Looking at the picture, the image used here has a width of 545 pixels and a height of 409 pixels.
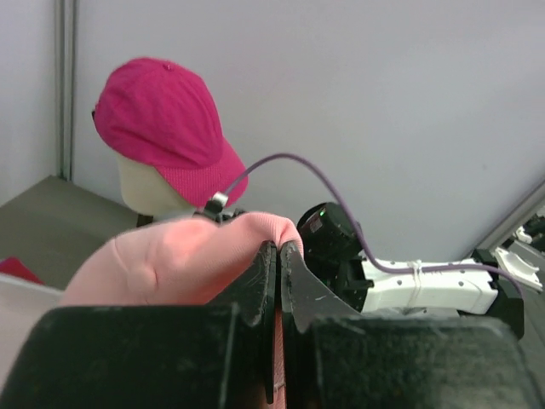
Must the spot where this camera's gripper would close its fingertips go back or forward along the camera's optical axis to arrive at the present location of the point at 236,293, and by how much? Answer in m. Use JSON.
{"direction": "back", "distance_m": 0.062}

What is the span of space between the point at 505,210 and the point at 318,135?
1.490ft

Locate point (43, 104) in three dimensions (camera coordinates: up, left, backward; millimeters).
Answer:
(222, 514, -726)

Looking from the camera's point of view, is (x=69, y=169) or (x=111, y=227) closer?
(x=111, y=227)

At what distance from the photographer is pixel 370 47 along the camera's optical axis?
61.0 centimetres

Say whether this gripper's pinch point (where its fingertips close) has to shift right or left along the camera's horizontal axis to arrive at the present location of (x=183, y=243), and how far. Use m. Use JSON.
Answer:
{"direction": "left", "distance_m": 0.045}

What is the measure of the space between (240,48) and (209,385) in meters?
0.702

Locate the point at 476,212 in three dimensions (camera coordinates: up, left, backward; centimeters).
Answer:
(-1.7, -45.7, -75.6)

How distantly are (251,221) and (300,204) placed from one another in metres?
0.668

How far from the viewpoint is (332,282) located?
420mm

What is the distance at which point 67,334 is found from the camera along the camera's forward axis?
33 millimetres

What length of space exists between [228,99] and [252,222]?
2.008 ft

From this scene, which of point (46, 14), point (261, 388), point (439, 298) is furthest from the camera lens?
point (46, 14)

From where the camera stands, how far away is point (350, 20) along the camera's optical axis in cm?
59.0

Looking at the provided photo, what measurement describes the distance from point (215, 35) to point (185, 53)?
0.251 ft

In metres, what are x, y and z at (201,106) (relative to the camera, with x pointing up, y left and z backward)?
(0.142, 0.109, -0.480)

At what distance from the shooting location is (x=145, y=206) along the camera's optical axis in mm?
572

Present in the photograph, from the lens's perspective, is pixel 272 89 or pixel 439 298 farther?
pixel 272 89

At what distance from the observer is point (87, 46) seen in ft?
2.297

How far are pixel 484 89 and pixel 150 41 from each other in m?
0.661

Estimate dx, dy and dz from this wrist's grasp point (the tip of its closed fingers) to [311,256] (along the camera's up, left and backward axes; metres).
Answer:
(-0.043, -0.041, -0.257)

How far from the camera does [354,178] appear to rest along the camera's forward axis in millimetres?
758

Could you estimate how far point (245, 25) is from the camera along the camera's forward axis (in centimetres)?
62.5

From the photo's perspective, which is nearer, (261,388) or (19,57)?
(261,388)

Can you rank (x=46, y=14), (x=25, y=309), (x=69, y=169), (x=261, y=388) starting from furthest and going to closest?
(x=69, y=169)
(x=46, y=14)
(x=25, y=309)
(x=261, y=388)

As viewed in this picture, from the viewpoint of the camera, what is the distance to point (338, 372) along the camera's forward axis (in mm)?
30

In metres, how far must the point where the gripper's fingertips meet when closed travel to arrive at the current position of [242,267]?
0.021
